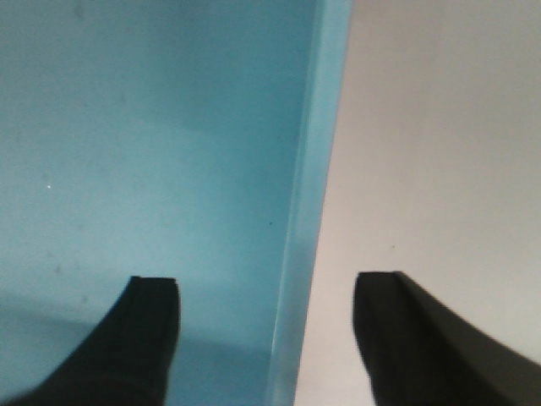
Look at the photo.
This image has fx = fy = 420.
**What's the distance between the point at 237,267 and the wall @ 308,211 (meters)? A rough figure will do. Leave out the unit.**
0.08

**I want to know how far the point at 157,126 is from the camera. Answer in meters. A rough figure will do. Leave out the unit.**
0.19

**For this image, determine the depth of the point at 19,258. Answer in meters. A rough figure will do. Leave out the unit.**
0.22

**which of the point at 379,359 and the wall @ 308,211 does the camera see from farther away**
wall @ 308,211

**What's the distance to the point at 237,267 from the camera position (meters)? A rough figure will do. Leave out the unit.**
0.22

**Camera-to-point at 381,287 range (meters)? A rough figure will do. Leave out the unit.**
0.10

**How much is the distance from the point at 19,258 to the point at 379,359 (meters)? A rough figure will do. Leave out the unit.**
0.20

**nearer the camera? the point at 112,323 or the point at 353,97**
point at 112,323

